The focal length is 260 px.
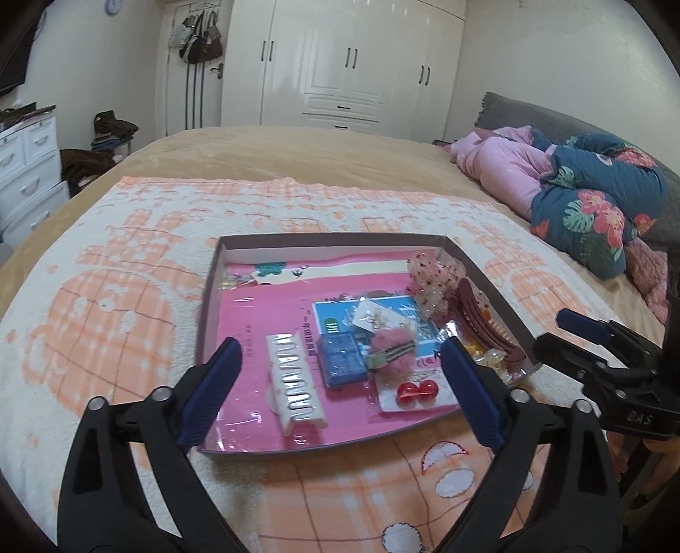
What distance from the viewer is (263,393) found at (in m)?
0.178

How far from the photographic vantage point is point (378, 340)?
19.8cm

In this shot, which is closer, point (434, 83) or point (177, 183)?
point (177, 183)

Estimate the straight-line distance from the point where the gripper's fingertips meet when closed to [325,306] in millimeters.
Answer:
130

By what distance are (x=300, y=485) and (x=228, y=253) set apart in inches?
9.63

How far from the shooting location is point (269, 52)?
171.4 centimetres

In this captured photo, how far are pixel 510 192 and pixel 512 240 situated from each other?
0.331 m

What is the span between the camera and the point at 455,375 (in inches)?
3.52

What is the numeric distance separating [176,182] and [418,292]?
53.7 centimetres

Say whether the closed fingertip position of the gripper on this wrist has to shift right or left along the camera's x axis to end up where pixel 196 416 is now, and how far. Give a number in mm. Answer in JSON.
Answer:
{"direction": "left", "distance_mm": 43}

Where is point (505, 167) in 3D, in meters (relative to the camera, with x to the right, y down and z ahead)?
(0.560, -0.349, 0.704)

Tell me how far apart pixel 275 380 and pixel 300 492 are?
79 millimetres

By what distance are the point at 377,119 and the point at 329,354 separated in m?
2.704

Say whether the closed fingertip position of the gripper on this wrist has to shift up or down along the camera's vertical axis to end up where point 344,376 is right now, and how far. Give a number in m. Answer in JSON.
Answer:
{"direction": "down", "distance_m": 0.041}

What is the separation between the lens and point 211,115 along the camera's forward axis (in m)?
2.321

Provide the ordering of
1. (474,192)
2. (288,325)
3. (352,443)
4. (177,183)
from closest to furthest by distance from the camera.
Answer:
1. (352,443)
2. (288,325)
3. (177,183)
4. (474,192)

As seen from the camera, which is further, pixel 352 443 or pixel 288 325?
pixel 288 325

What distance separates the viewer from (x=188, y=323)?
21.3cm

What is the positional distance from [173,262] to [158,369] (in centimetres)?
14.9

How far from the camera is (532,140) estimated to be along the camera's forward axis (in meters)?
1.103

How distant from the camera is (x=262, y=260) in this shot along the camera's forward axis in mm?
298

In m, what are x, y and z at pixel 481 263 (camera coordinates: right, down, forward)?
(0.226, -0.011, 0.374)

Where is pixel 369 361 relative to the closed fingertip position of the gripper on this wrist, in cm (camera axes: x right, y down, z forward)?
(2.3, 3.1, 5.3)

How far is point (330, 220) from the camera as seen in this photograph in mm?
411

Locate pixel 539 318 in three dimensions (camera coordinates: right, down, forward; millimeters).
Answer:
(285, 67, 288)

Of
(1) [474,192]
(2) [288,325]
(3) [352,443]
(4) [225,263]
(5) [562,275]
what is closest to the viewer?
(3) [352,443]

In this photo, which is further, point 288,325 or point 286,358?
point 288,325
